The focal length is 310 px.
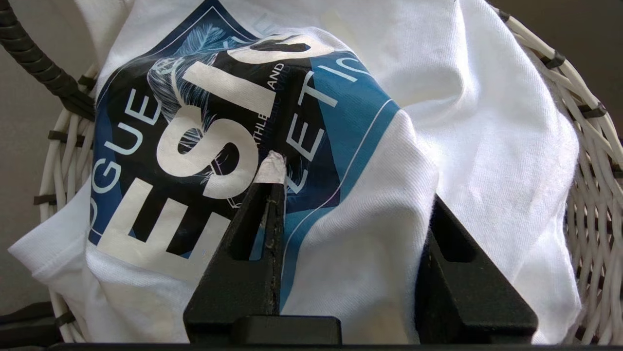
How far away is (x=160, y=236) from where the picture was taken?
12.5cm

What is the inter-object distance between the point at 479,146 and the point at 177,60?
13.6 centimetres

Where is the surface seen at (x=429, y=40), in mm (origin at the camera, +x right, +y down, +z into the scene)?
(53, -61, 147)

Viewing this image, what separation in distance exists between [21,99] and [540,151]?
69.3 centimetres

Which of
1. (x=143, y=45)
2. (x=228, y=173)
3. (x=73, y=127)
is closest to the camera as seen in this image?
(x=228, y=173)

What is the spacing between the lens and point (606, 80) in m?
0.37

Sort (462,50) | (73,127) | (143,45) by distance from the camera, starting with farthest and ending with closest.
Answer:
(73,127)
(143,45)
(462,50)

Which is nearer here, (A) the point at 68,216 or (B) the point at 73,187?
(A) the point at 68,216

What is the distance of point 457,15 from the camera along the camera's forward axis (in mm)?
147

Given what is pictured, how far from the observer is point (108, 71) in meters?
0.16

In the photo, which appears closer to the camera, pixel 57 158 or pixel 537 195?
pixel 537 195

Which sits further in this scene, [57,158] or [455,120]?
[57,158]

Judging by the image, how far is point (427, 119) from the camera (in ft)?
0.46

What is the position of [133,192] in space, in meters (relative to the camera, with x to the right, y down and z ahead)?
(-0.073, 0.008, 0.130)

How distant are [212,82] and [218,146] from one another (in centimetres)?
2.5

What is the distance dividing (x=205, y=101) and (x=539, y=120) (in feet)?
0.46

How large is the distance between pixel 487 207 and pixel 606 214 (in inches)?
5.39

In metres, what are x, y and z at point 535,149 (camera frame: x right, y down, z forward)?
(0.092, -0.010, 0.132)

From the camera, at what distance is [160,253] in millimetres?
124

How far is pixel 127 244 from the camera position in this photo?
0.410ft

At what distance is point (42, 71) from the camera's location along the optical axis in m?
0.17

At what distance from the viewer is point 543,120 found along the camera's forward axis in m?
0.14
